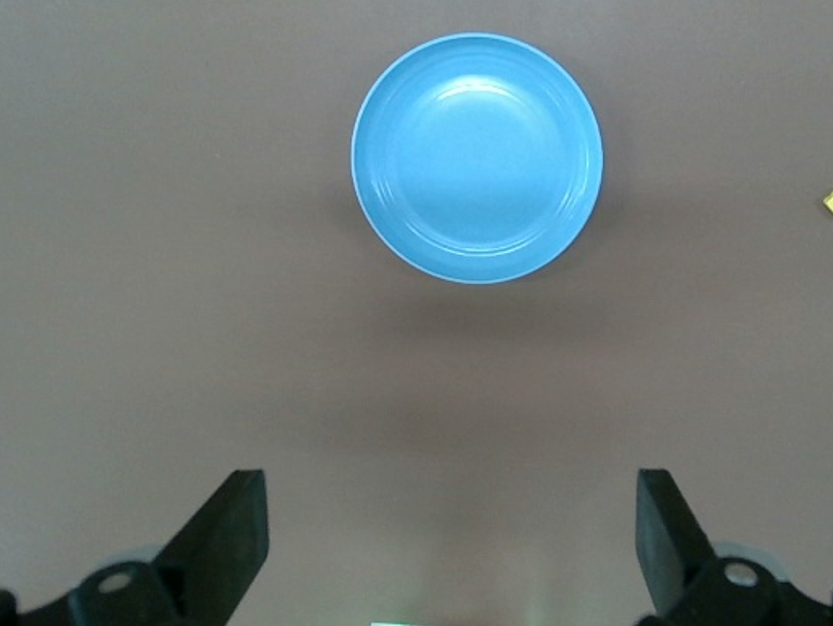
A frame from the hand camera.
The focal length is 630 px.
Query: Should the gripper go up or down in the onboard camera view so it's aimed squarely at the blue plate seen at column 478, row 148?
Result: up
